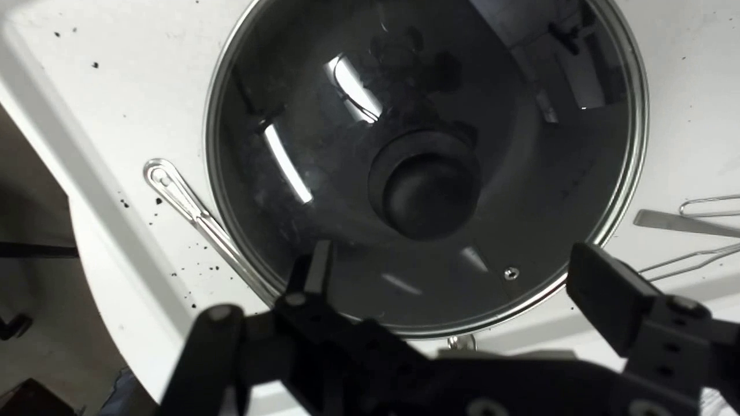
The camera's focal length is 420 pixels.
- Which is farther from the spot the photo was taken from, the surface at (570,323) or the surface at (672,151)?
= surface at (570,323)
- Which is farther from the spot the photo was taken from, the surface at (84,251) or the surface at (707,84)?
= surface at (84,251)
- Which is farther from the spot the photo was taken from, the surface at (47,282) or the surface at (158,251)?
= surface at (47,282)
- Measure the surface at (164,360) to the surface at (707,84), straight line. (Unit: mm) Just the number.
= 592
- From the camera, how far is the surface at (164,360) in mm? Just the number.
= 491
